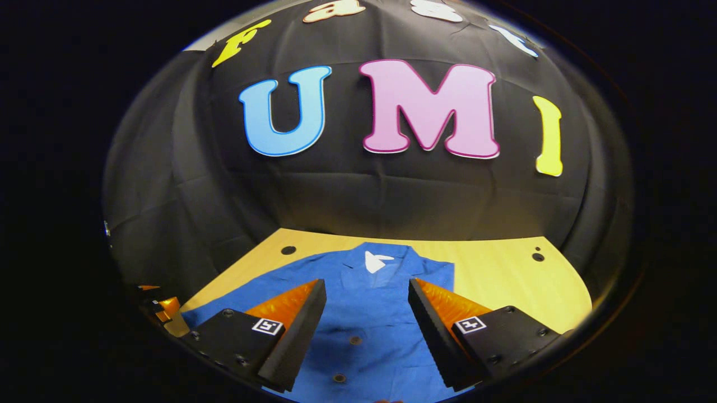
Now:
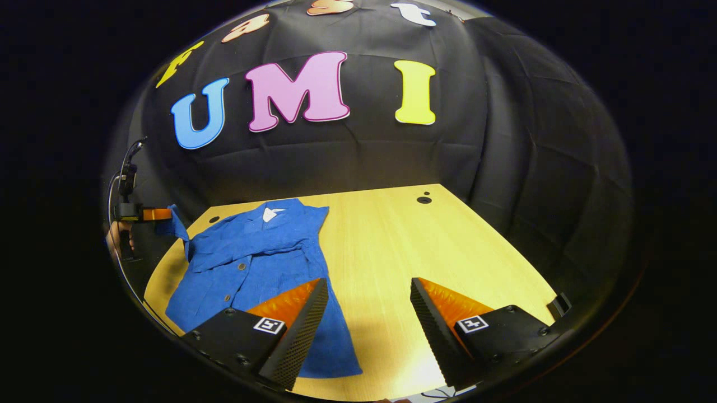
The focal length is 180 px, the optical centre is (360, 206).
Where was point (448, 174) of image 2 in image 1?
[552, 228]
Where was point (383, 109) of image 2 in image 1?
[527, 155]
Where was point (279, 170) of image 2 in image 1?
[394, 208]
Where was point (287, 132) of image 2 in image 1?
[417, 162]
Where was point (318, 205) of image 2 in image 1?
[436, 257]
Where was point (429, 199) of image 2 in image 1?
[542, 256]
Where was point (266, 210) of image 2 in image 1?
[368, 255]
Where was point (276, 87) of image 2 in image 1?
[410, 95]
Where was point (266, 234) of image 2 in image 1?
[381, 296]
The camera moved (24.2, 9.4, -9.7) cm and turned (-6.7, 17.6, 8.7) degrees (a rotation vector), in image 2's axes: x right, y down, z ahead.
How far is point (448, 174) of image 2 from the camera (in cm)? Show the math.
Match in image 1: (552, 228)
Lens distortion: too large to triangulate
Estimated depth ≈ 71.1 cm
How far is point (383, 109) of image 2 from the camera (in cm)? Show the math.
Match in image 1: (527, 155)
Lens distortion: too large to triangulate
Estimated depth ≈ 51.8 cm
